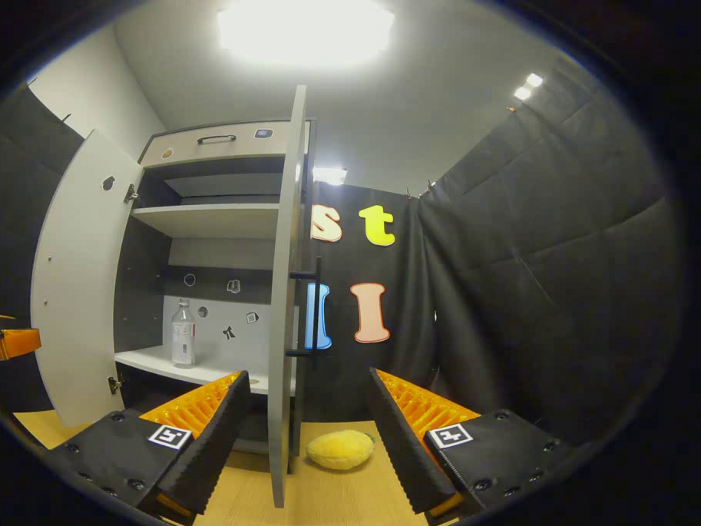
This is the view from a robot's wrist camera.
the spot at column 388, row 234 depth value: 4.1 ft
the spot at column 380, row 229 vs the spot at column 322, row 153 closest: The spot at column 380, row 229
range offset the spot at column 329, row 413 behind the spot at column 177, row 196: 0.7 ft
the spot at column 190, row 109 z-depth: 4.9 ft
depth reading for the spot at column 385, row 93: 4.9 ft
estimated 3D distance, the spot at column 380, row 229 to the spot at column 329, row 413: 3.5 ft
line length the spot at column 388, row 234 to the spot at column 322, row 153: 5.3 ft
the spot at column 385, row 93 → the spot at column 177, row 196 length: 5.8 ft
